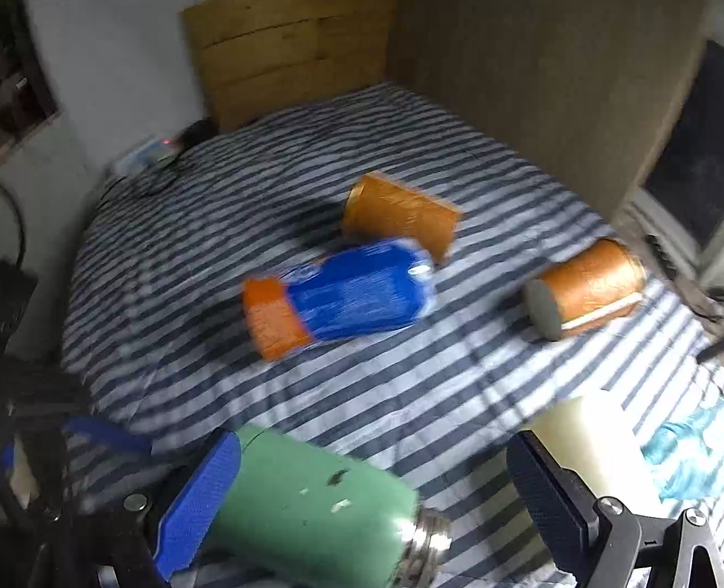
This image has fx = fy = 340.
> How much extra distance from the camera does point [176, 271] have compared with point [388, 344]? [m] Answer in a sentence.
It's 0.067 m deeper.
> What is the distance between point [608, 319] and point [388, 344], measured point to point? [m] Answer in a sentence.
I get 0.176 m.
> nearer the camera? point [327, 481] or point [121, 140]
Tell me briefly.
Should be point [327, 481].
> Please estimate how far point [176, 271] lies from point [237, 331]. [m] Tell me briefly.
0.118 m
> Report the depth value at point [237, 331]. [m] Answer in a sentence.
I'd say 0.263 m.
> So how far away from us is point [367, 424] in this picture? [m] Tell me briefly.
Roughly 0.211 m.
